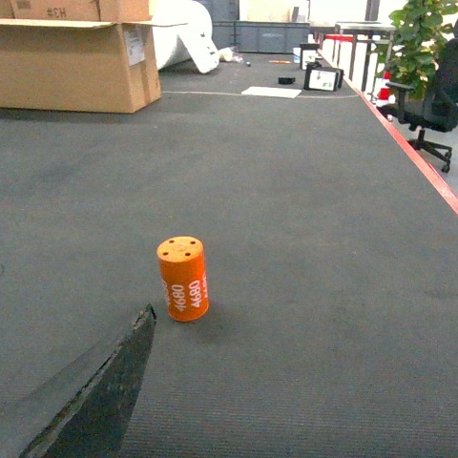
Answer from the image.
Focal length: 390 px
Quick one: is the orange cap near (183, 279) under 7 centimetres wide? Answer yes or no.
Yes.

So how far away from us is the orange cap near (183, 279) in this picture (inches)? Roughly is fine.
Somewhere near 15 inches.

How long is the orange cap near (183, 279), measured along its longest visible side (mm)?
It comes to about 89 millimetres.

